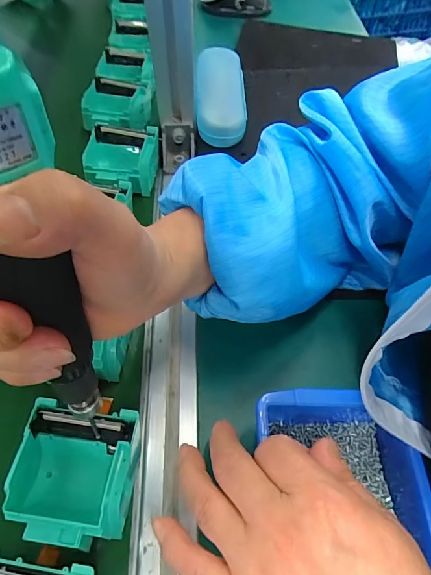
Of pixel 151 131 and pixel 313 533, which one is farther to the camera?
pixel 151 131

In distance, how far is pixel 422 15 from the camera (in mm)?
1209

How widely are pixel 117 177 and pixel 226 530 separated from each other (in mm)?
333

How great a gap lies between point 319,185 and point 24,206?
0.737ft

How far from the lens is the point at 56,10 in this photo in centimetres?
70.2

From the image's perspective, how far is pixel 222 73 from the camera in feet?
1.47

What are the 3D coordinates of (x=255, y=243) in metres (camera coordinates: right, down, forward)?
(0.024, -0.027, 0.230)

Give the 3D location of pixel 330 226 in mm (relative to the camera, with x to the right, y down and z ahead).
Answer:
(88, -46, 289)

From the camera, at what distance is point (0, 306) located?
0.14 m

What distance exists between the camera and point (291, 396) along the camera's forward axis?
24.4 cm

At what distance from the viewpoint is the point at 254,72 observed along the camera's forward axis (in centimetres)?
49.2

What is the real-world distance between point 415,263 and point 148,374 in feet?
0.71

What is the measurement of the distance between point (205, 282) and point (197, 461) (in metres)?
0.11

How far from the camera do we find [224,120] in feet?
1.34

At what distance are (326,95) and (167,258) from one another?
0.670ft

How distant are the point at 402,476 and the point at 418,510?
21 mm

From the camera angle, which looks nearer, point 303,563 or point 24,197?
point 24,197

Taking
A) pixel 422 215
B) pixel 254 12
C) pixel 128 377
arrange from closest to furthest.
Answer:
pixel 422 215 → pixel 128 377 → pixel 254 12

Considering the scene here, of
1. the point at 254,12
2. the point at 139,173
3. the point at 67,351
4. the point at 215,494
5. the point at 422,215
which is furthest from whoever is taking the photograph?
the point at 254,12

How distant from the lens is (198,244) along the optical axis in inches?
8.67

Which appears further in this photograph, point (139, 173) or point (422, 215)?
point (139, 173)

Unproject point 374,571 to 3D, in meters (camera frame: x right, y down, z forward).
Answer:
(0.067, 0.119, 0.158)

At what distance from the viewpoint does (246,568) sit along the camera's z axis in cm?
17.5
